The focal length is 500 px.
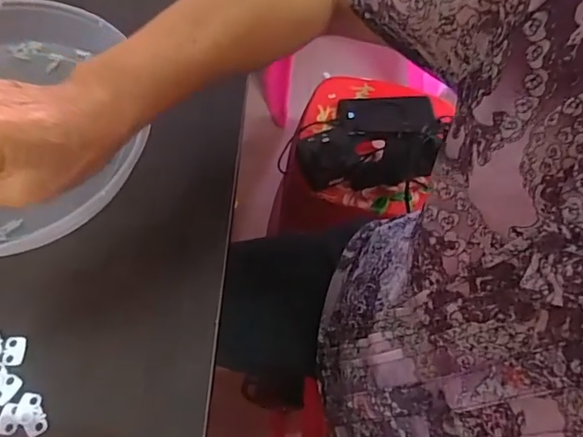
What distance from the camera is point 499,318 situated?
28.0 cm

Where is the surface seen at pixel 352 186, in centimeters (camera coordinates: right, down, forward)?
(9.3, -4.9, 77.0)

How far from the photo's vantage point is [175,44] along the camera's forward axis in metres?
0.302

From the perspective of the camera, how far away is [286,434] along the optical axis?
102.9 centimetres

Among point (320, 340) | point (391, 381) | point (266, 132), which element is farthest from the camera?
point (266, 132)

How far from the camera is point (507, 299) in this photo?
27.3cm

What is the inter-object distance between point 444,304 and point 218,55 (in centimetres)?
20.9

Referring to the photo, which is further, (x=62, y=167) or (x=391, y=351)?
(x=391, y=351)

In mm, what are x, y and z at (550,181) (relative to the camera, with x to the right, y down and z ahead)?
(124, -18, 238)

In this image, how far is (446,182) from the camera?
0.308 metres

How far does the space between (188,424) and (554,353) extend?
256mm

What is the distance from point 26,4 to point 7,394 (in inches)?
12.63

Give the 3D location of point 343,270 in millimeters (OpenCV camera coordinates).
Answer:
(56, 55, 535)

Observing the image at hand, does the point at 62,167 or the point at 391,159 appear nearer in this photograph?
the point at 62,167

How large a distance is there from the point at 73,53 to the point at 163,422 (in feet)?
1.069

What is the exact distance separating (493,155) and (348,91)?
624 mm

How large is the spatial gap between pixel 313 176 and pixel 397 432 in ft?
1.515

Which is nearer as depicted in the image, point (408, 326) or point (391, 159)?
point (408, 326)

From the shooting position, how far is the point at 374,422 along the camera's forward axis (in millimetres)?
381

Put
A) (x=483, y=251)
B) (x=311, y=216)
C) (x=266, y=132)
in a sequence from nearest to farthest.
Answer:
1. (x=483, y=251)
2. (x=311, y=216)
3. (x=266, y=132)

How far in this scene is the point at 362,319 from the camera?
424 mm

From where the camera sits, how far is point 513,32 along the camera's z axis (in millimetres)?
240

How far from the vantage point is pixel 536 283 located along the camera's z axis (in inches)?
9.45
